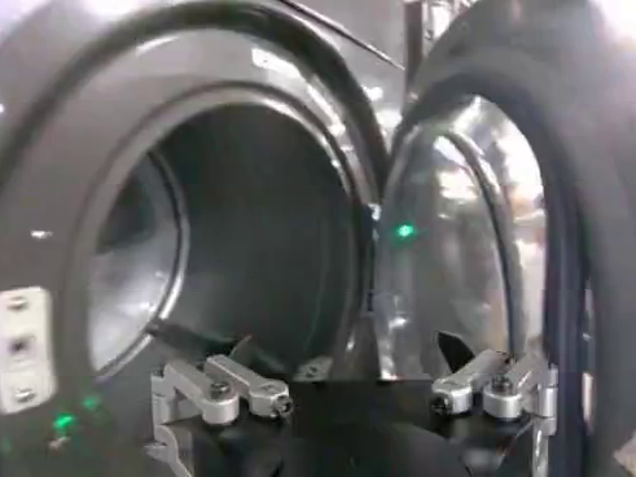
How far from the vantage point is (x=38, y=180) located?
29.3 cm

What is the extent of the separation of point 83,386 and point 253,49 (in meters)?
0.341

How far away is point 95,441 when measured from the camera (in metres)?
0.327

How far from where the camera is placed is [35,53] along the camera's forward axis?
280 mm

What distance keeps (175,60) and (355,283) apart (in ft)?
1.403

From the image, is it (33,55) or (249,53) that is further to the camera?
(249,53)

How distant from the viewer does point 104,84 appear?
0.322 meters

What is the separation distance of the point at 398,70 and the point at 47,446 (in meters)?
0.699

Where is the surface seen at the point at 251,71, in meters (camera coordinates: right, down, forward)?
(-0.067, -0.171, 0.444)

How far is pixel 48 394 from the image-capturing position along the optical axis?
0.305 m

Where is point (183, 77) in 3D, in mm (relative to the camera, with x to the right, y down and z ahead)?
(-117, -141, 378)

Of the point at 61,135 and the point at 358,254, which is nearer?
the point at 61,135

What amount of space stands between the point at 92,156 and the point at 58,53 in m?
0.069

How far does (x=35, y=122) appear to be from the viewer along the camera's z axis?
0.941 feet

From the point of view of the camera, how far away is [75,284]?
31.7 cm

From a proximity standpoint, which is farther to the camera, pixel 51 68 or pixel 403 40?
pixel 403 40

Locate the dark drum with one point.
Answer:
[215,248]

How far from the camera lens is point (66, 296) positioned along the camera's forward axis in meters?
0.312
